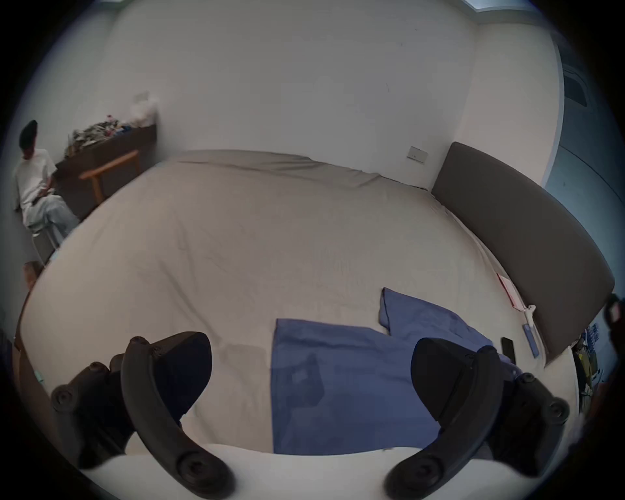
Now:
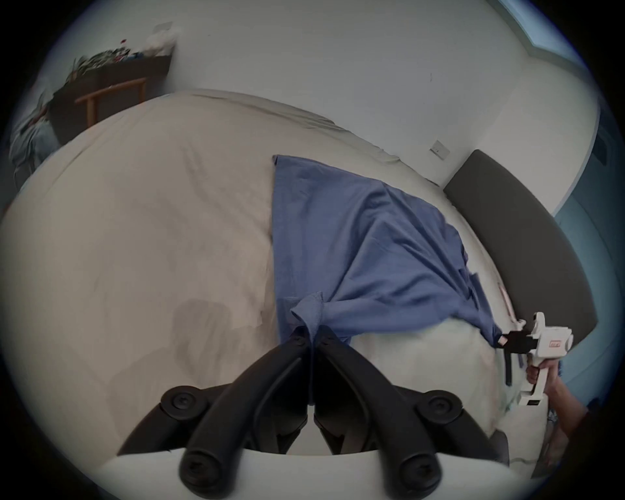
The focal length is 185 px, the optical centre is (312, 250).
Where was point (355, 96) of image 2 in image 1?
[321, 128]
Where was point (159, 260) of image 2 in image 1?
[168, 314]
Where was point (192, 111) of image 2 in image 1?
[179, 186]
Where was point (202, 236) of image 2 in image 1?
[190, 298]
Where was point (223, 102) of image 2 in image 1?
[205, 167]
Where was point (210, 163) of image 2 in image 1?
[193, 242]
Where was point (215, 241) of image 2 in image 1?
[197, 300]
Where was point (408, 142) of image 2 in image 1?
[383, 157]
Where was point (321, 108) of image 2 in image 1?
[294, 147]
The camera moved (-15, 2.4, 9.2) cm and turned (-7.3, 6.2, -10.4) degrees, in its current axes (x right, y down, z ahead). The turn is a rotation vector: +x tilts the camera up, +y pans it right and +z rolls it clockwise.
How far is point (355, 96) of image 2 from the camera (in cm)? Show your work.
Match in image 1: (321, 128)
Lens distortion: too large to triangulate
Depth ≈ 84.6 cm
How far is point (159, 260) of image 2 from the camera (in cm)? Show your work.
Match in image 1: (168, 314)
Lens distortion: too large to triangulate
Depth ≈ 14.2 cm
